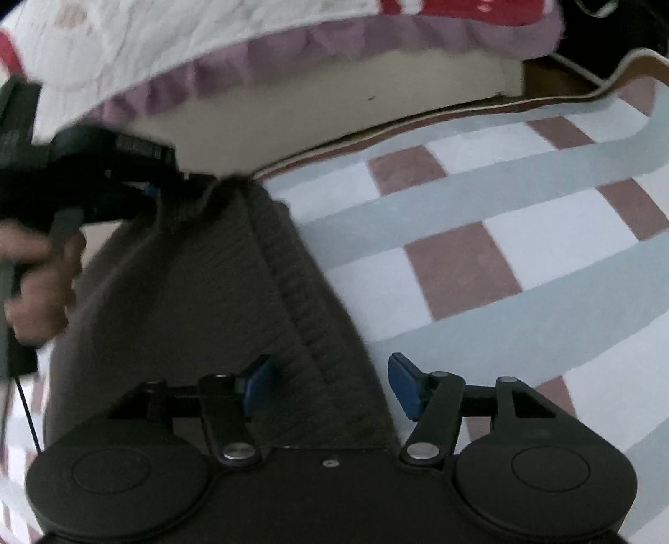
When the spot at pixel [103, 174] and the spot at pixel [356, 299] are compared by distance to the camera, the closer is the spot at pixel [103, 174].
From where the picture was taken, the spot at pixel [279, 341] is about 14.9cm away.
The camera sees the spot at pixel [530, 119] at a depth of 27.5cm.
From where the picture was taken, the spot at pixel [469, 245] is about 22.0cm away.
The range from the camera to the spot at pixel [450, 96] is 31.2cm.
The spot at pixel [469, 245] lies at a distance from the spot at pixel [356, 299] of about 9.6cm.
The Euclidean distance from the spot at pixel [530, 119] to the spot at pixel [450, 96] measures 10.4cm.
